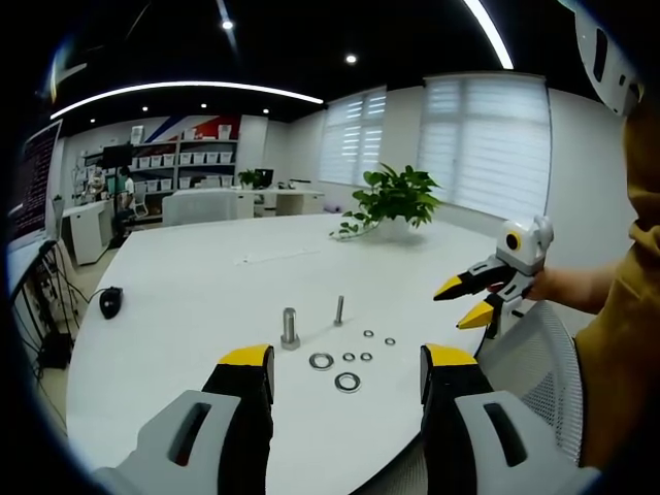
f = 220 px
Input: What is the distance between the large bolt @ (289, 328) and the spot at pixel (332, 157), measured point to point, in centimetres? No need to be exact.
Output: 431 cm
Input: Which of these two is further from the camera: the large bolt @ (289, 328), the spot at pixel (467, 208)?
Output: the spot at pixel (467, 208)
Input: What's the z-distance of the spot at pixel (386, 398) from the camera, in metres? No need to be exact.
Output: 0.24 m
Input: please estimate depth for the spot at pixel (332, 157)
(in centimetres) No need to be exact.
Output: 411 cm
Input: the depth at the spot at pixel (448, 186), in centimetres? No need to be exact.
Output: 239 cm
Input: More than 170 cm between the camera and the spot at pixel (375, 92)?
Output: yes
